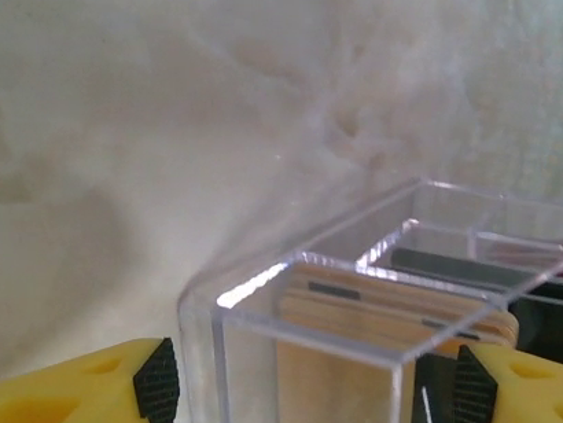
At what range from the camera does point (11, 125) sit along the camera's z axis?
0.282 ft

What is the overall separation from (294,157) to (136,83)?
0.048 metres

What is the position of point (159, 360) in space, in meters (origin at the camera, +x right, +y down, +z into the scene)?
(-0.019, 0.023, 0.088)

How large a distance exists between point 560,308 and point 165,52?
10.7 centimetres

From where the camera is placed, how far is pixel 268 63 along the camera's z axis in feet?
0.390

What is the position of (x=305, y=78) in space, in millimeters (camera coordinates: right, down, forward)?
(6, -32, 128)

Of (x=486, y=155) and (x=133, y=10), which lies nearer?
(x=133, y=10)

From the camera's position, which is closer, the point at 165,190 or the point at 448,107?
the point at 165,190

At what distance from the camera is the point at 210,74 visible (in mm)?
109

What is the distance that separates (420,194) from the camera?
183 millimetres

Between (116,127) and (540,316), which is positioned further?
(540,316)

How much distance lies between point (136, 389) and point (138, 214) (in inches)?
1.52

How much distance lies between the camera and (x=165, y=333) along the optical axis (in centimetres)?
12.2

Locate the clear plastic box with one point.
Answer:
(431, 235)

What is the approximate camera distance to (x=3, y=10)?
0.262ft

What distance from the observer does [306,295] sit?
134 millimetres

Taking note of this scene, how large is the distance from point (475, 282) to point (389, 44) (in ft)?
0.225

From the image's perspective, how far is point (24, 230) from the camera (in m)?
0.093
